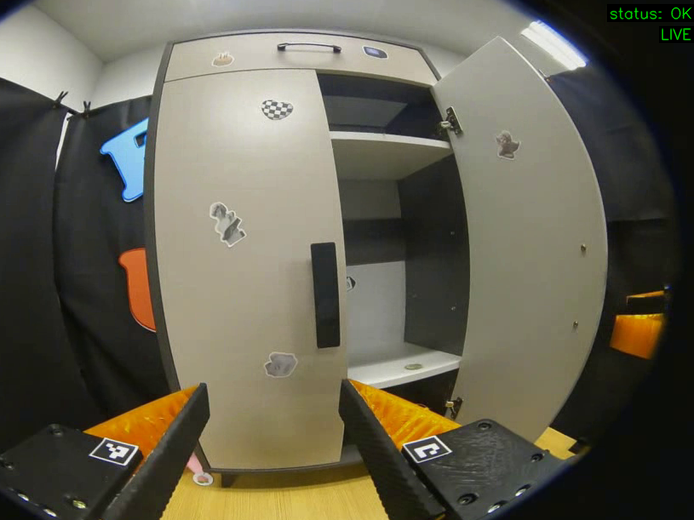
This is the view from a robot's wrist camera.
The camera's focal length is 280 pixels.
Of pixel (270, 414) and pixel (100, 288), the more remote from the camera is pixel (100, 288).
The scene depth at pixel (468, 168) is 408 mm.
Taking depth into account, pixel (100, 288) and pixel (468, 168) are 1055 mm apart.
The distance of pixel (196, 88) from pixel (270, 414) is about 592 mm.
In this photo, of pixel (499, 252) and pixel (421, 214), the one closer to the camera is pixel (499, 252).
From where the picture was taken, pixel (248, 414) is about 327 mm away.
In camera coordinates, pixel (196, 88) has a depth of 299 mm.
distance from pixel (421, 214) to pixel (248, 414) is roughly 563 mm
